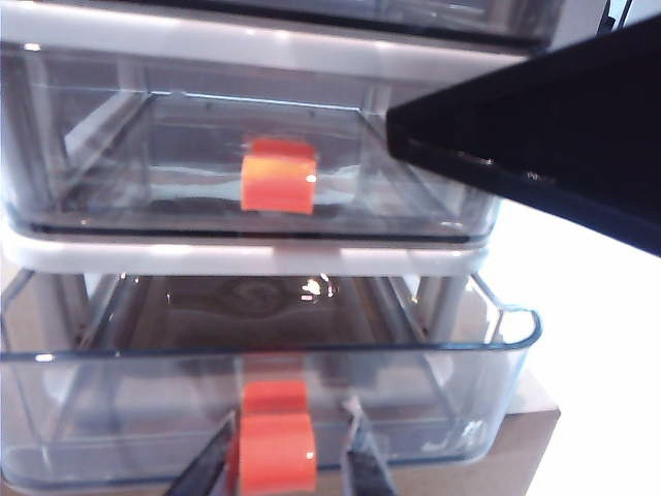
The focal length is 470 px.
Q1. Which is closest to the camera between the surface at (552, 120) and the drawer seen at (249, 224)?
A1. surface at (552, 120)

Q2. Which is closest to the camera between the surface at (466, 126) and the surface at (585, 386)?
A2. surface at (466, 126)

Q3. Which is closest to the camera between the surface at (36, 173) and the surface at (603, 79)?
A3. surface at (603, 79)

Q4. Which is closest to the camera between the surface at (313, 219) and the surface at (497, 136)?
A4. surface at (497, 136)

Q5. what is distance between the surface at (36, 173) and the drawer seen at (249, 224)
Measure in inches. Leave out the unit.
A5. 1.8

Q6. What's the length of the vector from the surface at (585, 386) to the surface at (313, 219) (inches)? Leave out the unit.
A6. 11.2

